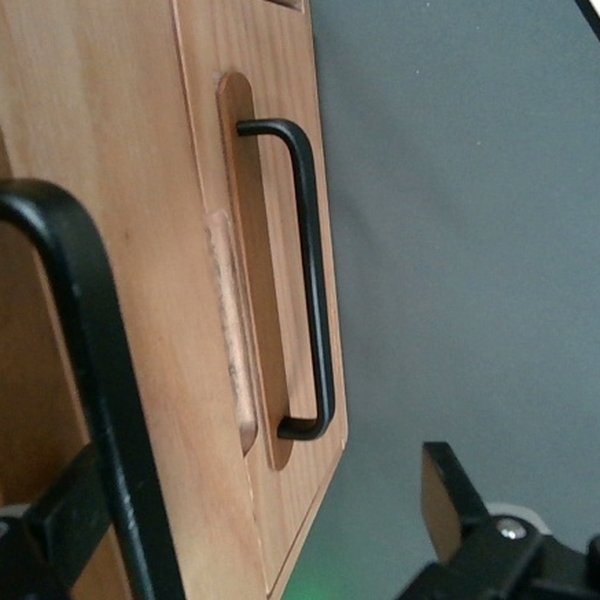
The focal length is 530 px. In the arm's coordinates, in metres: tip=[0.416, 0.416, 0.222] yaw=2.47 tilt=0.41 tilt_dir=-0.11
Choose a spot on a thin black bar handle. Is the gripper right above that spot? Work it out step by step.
Thin black bar handle: pixel (91, 339)
Going straight down, the gripper lands at: (404, 235)
Gap right in the image ≈ -0.020 m
Gap up in the image ≈ 0.051 m (as if seen from straight overhead; perspective puts the point's pixel below the landing spot)
Image right, in the arm's axes = (cos(yaw), sin(yaw)) = (cos(2.47), sin(2.47)) = (-0.783, 0.622)
Image up, in the arm's axes = (-sin(yaw), cos(yaw)) = (-0.622, -0.783)
Move = gap right * image right + gap up * image up = -0.020 * (-0.783, 0.622) + 0.051 * (-0.622, -0.783) = (-0.016, -0.052) m
Target = tip + move = (0.416, 0.416) + (-0.016, -0.052) = (0.400, 0.364) m
Length of the move = sqrt((-0.016)^2 + (-0.052)^2) = 0.054 m
Lined up (within 0.02 m)? 0.054 >= 0.02, so no
